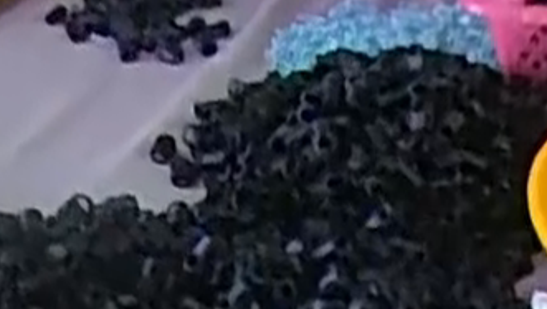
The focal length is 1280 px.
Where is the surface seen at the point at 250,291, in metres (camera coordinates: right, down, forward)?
(-0.011, 0.065, 0.607)

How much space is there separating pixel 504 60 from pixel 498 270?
0.650 ft

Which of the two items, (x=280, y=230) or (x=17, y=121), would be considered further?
(x=17, y=121)

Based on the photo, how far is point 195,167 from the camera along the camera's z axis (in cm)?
75.0

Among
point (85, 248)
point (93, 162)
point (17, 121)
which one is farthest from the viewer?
point (17, 121)

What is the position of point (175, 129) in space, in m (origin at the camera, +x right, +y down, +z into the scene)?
(-0.060, -0.015, 0.784)

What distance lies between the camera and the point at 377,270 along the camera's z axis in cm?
60.7

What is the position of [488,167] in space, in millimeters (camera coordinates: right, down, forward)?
(113, 7, 673)

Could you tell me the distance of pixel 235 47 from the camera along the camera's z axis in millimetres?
906

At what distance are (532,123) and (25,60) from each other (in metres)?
0.396

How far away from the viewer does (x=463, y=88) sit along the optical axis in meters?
0.720

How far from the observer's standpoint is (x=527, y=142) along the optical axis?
2.277 ft

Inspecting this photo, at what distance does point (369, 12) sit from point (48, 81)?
234mm

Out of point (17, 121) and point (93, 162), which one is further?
point (17, 121)

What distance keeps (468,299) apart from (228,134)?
0.217m

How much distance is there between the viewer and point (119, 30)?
0.962 metres

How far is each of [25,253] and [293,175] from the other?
5.83 inches

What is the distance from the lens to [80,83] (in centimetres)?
90.5

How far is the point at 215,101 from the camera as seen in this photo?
0.797m

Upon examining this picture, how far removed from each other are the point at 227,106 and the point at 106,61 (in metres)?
0.170

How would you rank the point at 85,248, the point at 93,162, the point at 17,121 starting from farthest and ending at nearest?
the point at 17,121 > the point at 93,162 > the point at 85,248

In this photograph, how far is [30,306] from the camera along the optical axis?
1.926ft
